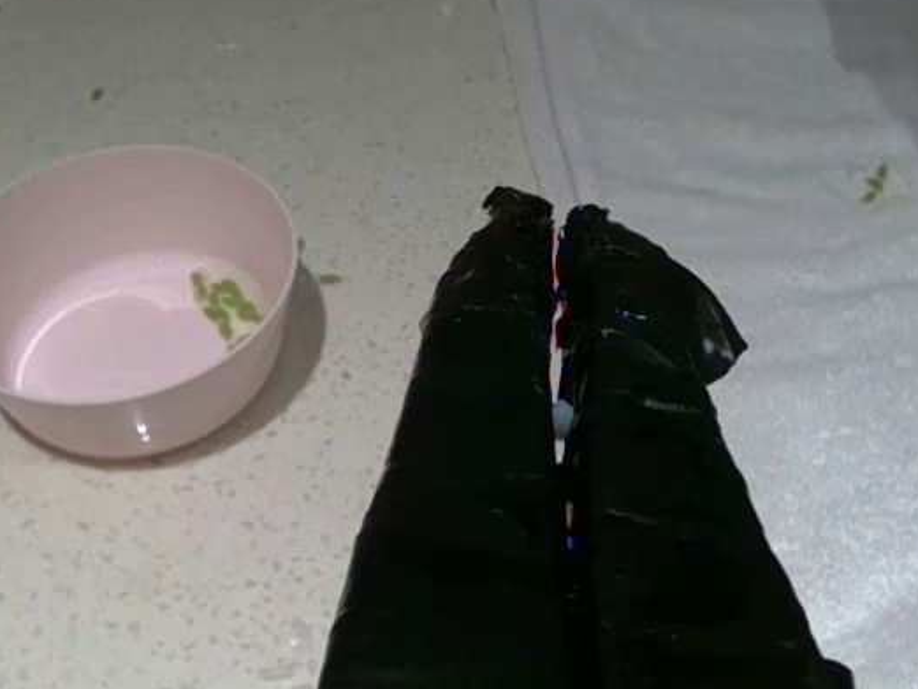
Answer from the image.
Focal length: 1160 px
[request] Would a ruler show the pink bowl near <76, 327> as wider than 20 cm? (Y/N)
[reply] N.
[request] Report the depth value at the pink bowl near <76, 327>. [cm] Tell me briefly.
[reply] 41.0 cm from the camera.
